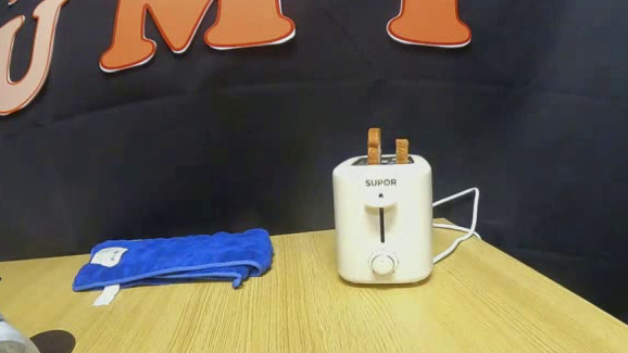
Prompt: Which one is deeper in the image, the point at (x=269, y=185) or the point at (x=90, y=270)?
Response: point at (x=269, y=185)

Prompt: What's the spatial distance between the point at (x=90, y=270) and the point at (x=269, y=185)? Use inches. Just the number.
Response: 15

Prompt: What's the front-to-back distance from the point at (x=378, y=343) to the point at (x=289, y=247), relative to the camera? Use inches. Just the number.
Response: 14

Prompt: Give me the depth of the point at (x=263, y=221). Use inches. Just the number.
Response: 28

